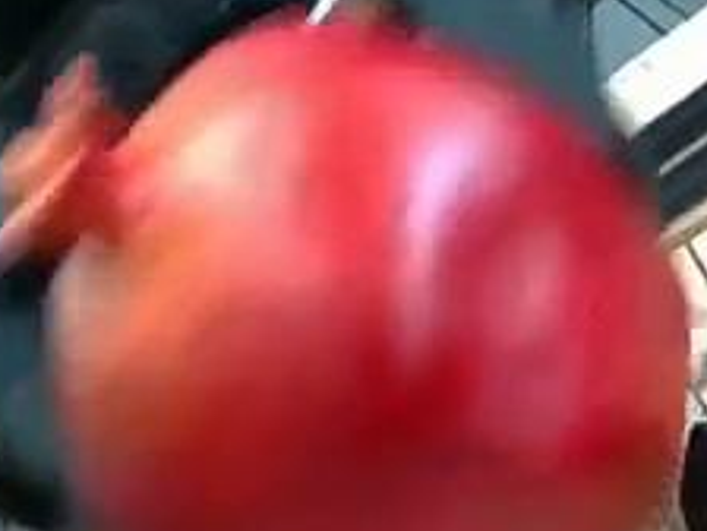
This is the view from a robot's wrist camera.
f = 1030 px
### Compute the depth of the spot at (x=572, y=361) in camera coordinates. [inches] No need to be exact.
4 in

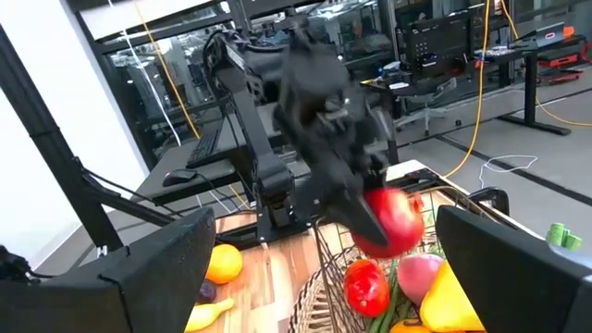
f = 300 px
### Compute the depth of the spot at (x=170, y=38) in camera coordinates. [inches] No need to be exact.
129 in

